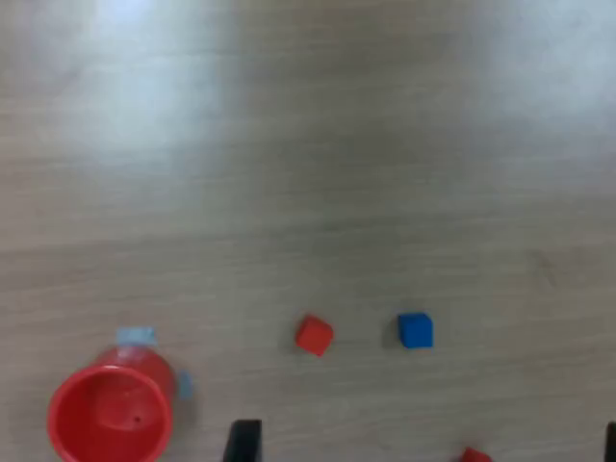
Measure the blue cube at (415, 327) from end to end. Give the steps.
Actual size ≈ 3.2 cm
Opposite edges: (415, 313), (415, 347)
Size in pixels = 347 − 313 = 34 px
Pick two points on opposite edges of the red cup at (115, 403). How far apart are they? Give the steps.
Actual size ≈ 9.1 cm
Opposite edges: (50, 403), (171, 403)
Size in pixels = 171 − 50 = 121 px
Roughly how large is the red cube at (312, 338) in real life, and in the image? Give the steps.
Actual size ≈ 3.0 cm
Opposite edges: (307, 350), (322, 320)
Size in pixels = √((322 − 307)² + (350 − 320)²) = 34 px
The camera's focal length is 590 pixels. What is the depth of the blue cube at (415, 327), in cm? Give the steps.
Depth = focal length × actual size / size in pixels = 590 × 3.2 / 34 = 55.5 cm
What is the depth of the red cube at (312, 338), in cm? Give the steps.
Depth = focal length × actual size / size in pixels = 590 × 3.0 / 34 = 52.1 cm
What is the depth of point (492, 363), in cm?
56.9
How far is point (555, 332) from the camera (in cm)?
57.0
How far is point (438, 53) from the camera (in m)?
0.521
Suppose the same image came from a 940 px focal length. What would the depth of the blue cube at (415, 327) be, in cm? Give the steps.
Depth = focal length × actual size / size in pixels = 940 × 3.2 / 34 = 88.5 cm
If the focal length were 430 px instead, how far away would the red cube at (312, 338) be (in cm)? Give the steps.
Depth = focal length × actual size / size in pixels = 430 × 3.0 / 34 = 37.9 cm
